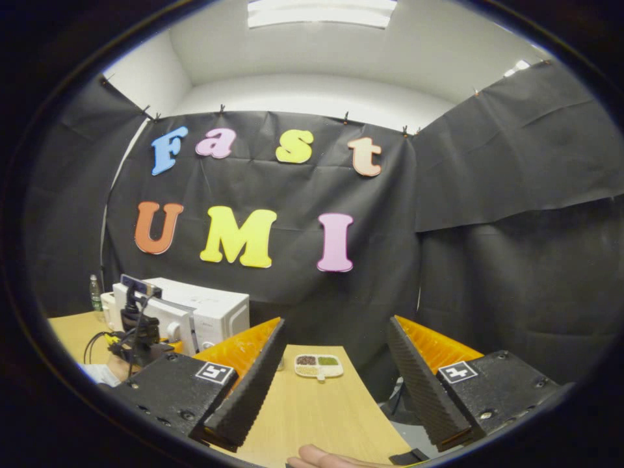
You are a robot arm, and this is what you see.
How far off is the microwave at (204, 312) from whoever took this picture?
Approx. 452 millimetres.

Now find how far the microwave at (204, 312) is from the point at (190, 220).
Approx. 642 millimetres.

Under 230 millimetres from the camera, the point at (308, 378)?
No.

